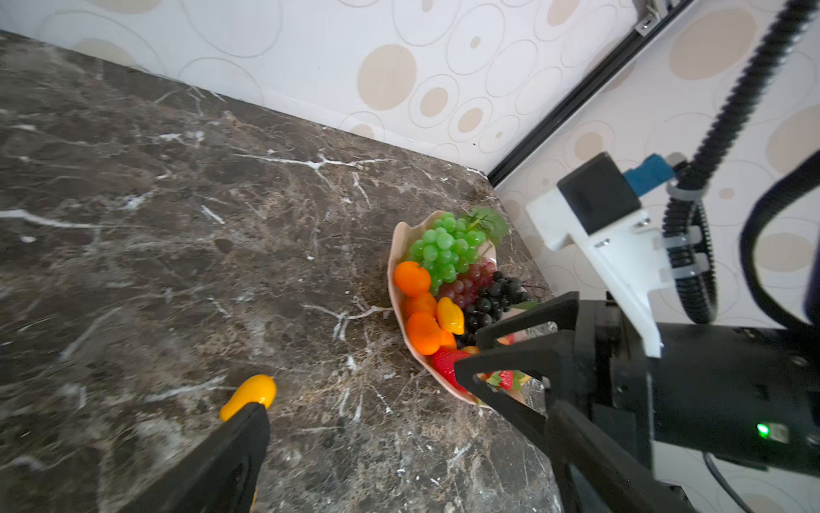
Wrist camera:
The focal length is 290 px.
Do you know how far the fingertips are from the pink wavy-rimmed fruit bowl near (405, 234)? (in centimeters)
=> about 28.2 cm
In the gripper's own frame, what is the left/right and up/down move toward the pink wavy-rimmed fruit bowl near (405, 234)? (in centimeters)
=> 0.3 cm right, 5.3 cm down
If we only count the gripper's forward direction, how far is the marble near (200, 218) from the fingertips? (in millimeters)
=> about 214 mm
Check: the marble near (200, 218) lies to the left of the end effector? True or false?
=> true
